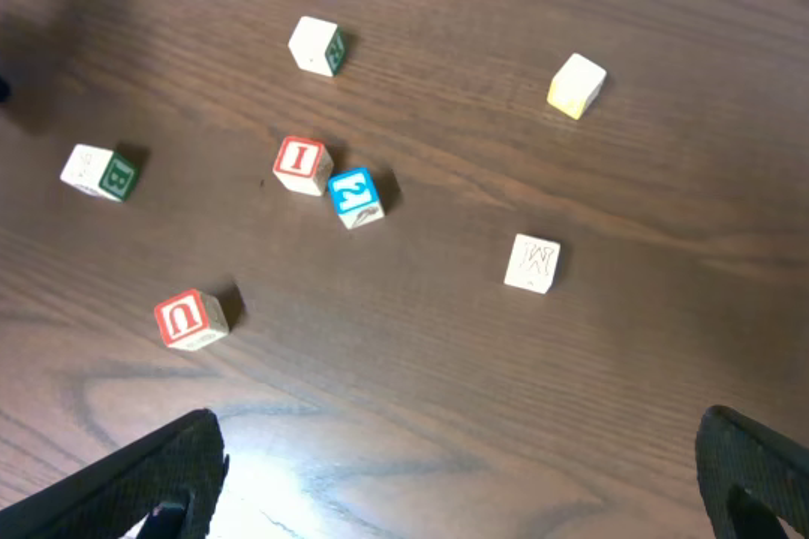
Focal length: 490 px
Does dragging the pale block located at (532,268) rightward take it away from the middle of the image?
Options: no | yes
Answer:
yes
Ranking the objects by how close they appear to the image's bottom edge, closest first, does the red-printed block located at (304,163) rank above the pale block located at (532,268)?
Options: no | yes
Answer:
no
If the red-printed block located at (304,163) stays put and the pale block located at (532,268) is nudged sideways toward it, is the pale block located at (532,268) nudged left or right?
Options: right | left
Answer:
left
